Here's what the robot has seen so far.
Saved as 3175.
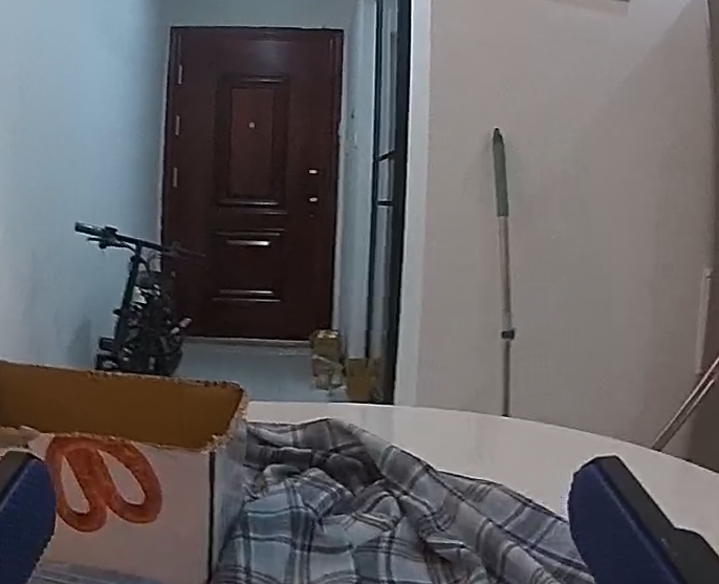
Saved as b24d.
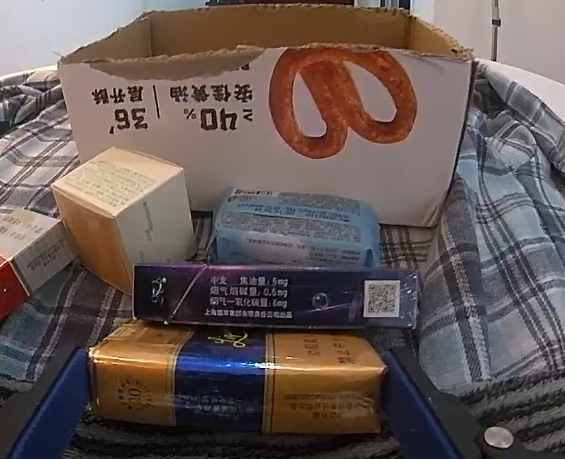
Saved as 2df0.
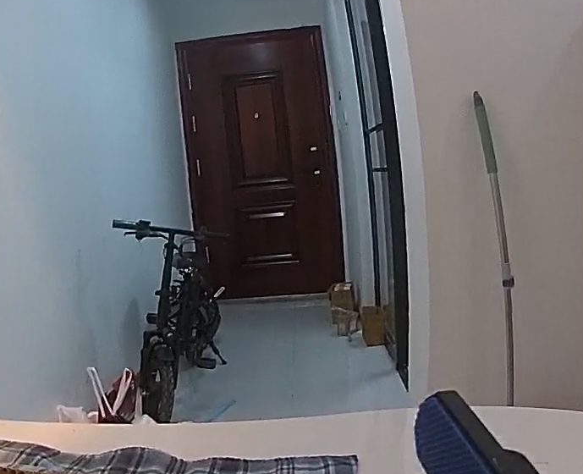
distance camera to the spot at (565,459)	0.4 meters
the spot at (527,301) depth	1.5 meters
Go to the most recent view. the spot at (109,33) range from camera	2.5 meters
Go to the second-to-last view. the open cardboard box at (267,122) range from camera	0.2 meters
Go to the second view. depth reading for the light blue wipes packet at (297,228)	0.2 meters
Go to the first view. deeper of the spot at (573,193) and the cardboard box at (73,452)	The spot at (573,193)
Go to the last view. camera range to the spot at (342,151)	4.0 meters
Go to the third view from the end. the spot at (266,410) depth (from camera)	0.7 meters
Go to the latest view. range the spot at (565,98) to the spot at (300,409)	1.6 meters
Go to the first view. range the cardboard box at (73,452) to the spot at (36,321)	2.0 meters
